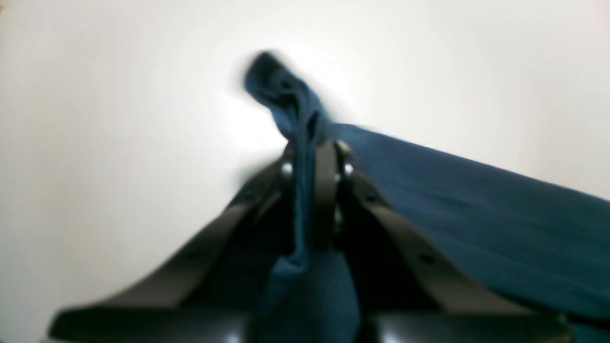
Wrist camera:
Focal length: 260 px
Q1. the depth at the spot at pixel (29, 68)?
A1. I'd estimate 8.1 in.

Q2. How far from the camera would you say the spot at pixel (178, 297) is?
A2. Somewhere near 1.9 in.

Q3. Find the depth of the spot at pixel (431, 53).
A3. The camera is 8.7 in from the spot at pixel (431, 53).

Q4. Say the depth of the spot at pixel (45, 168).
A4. It's roughly 7.9 in from the lens.

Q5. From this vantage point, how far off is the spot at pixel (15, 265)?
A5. The camera is 7.2 in from the spot at pixel (15, 265).

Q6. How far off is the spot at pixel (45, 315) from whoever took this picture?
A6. 7.0 in or so.

